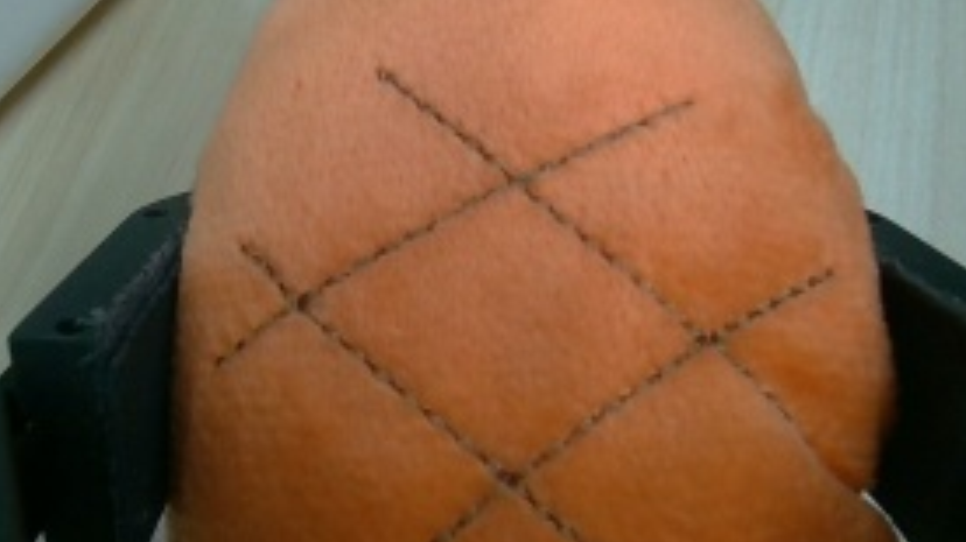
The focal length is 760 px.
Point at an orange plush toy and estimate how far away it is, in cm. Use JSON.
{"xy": [537, 382], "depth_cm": 6.1}
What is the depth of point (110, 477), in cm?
6.5
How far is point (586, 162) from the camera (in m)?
0.06
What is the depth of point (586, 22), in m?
0.07
